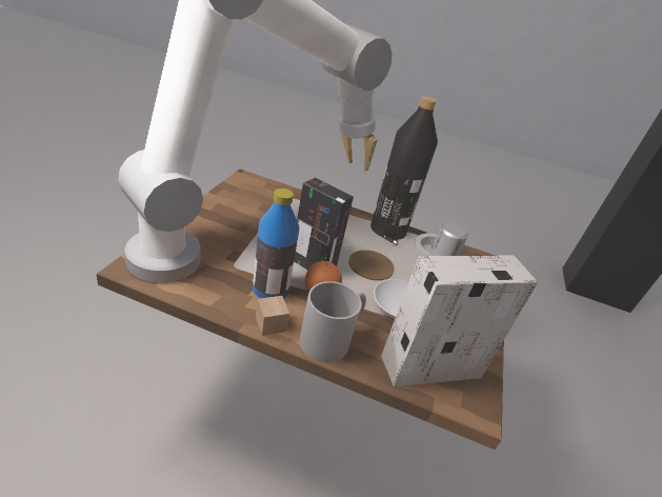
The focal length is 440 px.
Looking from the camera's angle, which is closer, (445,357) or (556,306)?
(445,357)

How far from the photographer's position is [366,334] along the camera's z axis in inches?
29.95

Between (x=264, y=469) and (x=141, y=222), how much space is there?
815 mm

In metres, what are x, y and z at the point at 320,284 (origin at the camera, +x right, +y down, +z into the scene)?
(-0.017, 0.057, 0.695)

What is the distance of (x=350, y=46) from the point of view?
0.794 m

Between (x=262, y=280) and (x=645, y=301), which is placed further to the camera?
(x=645, y=301)

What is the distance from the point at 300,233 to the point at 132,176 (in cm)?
30.5

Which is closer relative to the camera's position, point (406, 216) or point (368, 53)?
point (368, 53)

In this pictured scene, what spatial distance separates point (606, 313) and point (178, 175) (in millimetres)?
2119

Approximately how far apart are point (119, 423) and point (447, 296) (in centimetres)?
108.4

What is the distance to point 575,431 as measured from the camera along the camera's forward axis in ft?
4.937

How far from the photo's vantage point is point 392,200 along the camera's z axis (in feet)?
3.153

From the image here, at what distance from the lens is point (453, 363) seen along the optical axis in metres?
0.681

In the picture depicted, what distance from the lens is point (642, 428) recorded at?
5.148 ft

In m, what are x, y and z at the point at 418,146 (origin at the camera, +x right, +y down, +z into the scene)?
(0.174, -0.203, 0.882)

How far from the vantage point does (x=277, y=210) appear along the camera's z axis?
2.279 feet

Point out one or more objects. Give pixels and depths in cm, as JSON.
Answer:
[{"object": "coaster", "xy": [370, 264], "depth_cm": 91.6}, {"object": "box", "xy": [321, 222], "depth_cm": 79.8}, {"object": "block", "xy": [272, 315], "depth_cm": 69.8}]

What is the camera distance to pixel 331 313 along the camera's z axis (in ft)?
2.431
